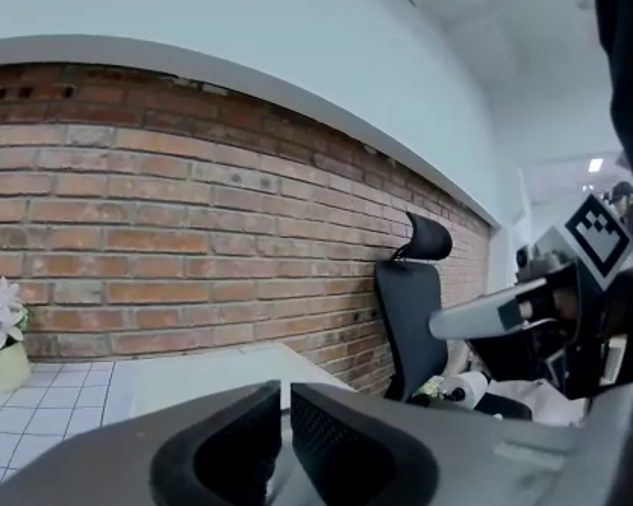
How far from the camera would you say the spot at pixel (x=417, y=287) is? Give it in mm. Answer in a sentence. The range from the camera to the spot at pixel (x=417, y=287) is 902 millimetres.
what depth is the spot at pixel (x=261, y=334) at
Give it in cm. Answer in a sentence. From the viewpoint of this photo, the spot at pixel (x=261, y=334) is 59.6 centimetres away.
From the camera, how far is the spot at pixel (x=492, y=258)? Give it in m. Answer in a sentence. From where the picture was taken, the spot at pixel (x=492, y=258) is about 2.152 metres away.
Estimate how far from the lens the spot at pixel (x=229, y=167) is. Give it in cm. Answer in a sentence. The spot at pixel (x=229, y=167) has a depth from the camera of 54.5 centimetres.
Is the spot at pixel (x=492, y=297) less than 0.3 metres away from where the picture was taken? yes
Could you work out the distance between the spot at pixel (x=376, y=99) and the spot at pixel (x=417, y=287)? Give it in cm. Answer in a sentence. The distance of the spot at pixel (x=376, y=99) from the spot at pixel (x=417, y=287) is about 71.1 centimetres.
